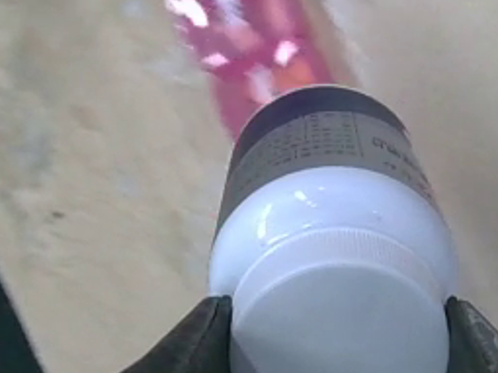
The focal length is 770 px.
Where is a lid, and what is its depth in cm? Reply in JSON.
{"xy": [340, 319], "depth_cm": 12.9}
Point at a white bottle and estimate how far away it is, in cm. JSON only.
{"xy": [331, 247], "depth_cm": 12.8}
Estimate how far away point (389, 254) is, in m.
0.129
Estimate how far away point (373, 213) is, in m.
0.140
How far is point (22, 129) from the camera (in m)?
0.321
